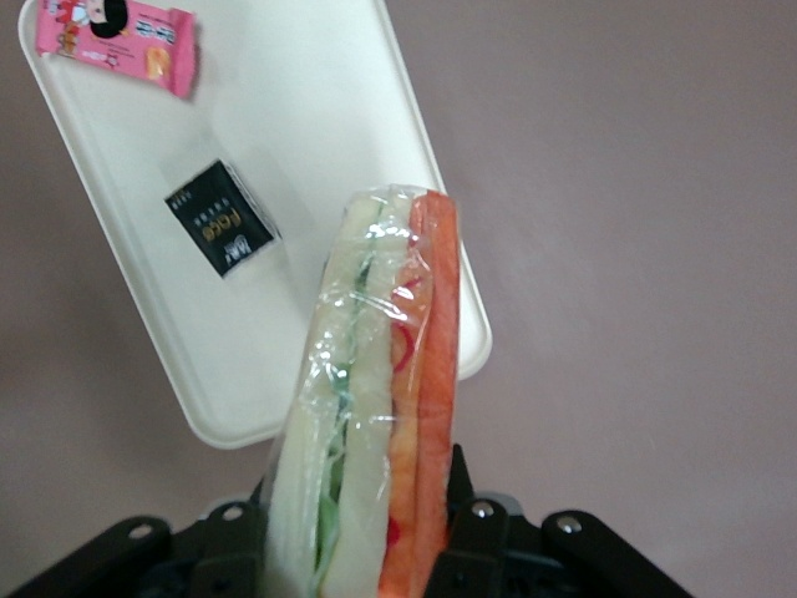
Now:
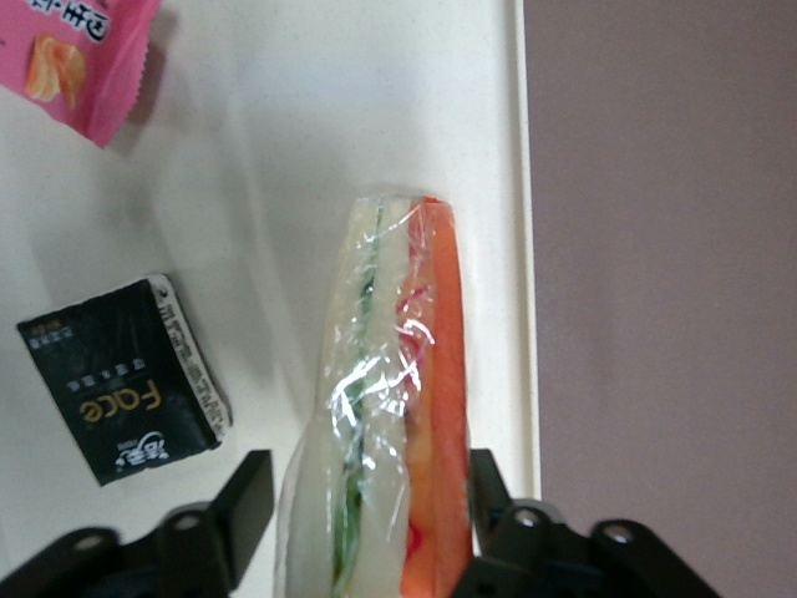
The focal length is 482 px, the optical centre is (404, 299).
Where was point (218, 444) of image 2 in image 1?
[274, 238]
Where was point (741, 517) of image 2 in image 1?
[597, 229]
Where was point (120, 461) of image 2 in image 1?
[227, 256]
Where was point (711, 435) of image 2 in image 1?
[561, 180]
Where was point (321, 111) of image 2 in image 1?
[285, 52]
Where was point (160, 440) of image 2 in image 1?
[243, 239]
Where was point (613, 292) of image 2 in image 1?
[472, 108]
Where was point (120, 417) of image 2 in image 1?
[222, 233]
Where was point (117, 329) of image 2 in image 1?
[211, 186]
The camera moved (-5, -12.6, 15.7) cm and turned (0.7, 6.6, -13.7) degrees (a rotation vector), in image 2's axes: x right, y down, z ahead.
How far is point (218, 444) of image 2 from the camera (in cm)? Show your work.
Match in image 1: (274, 238)
Lens distortion: small
Without the rotation = (274, 238) rotated by (-0.7, -6.6, 13.7) degrees = (232, 205)
Parallax in y = 205 - 444 = -239 px
Pixels from centre = 205 - 299 = -94 px
Depth = (focal length * move down - pixels from centre * move ahead) / parallax = (482 * (-12.6) - (-94) * 15.7) / (-239) = (-6073.2 - (-1475.8)) / (-239) = -4597.4 / (-239) = 19.2 cm
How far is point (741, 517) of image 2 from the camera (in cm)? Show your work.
Match in image 1: (597, 229)
Lens distortion: small
Without the rotation = (597, 229) rotated by (-0.7, -6.6, 13.7) degrees = (545, 277)
Parallax in y = 277 - 517 = -240 px
Pixels from centre = 277 - 299 = -22 px
Depth = (focal length * move down - pixels from centre * move ahead) / parallax = (482 * (-12.6) - (-22) * 15.7) / (-240) = (-6073.2 - (-345.4)) / (-240) = -5727.8 / (-240) = 23.9 cm
